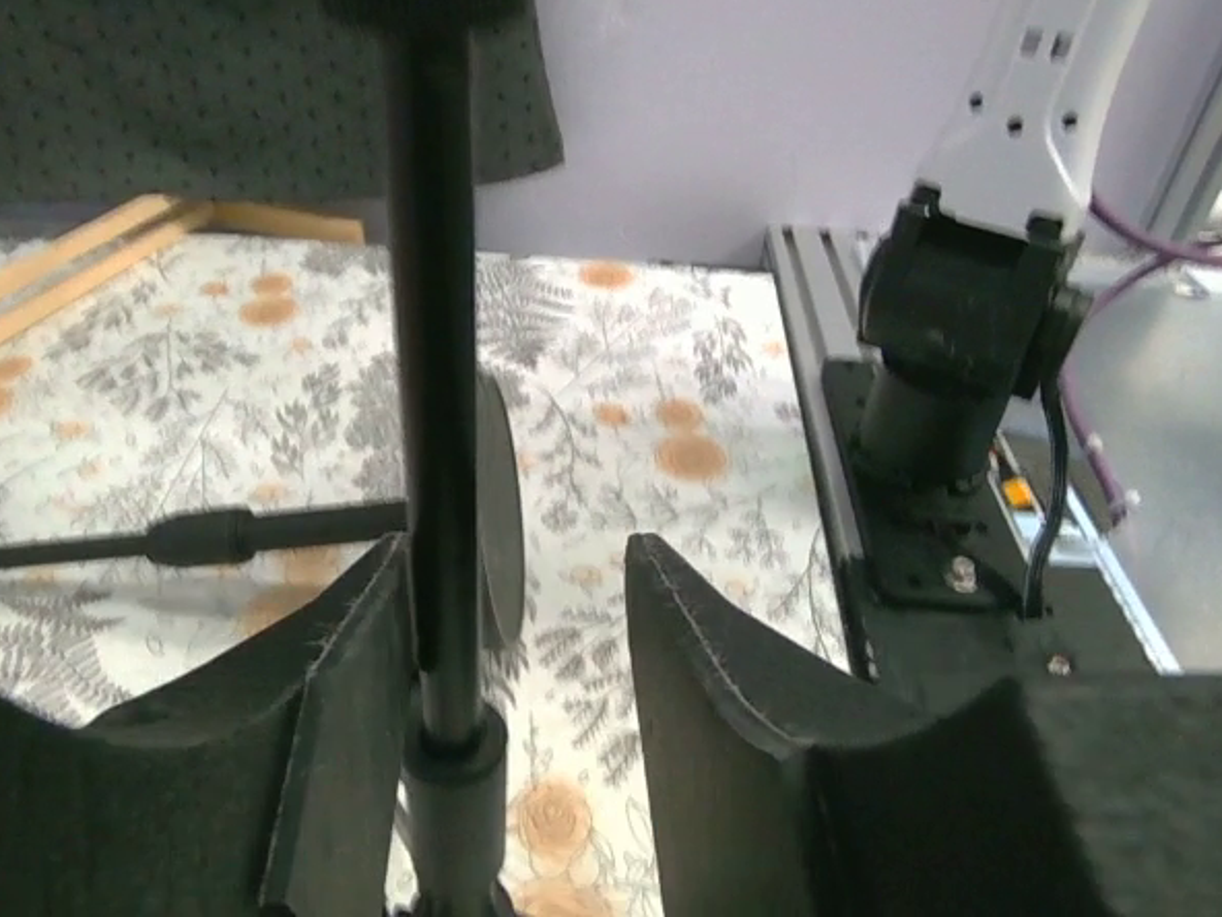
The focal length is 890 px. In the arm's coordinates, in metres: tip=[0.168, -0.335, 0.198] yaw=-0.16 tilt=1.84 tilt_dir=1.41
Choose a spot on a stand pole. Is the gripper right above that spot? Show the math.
Stand pole: at (434, 339)
Where the gripper would land: below the picture
Gap right in the picture ≈ -0.010 m
Gap up in the picture ≈ -0.020 m, ignoring height (the point only appears above the landing spot because of the viewpoint)
Picture right, in the arm's axes = (cos(yaw), sin(yaw)) = (cos(-0.16), sin(-0.16)) = (0.987, -0.159)
Picture up, in the arm's axes = (-sin(yaw), cos(yaw)) = (0.159, 0.987)
Move = gap right × picture right + gap up × picture up = -0.010 × (0.987, -0.159) + (-0.020) × (0.159, 0.987) = (-0.013, -0.018) m
New position = tip + move = (0.168, -0.335) + (-0.013, -0.018) = (0.155, -0.353) m
Distance to move = √((-0.013)² + (-0.018)²) = 0.022 m
Lined up (within 0.02 m)? 0.022 ≥ 0.02, so no
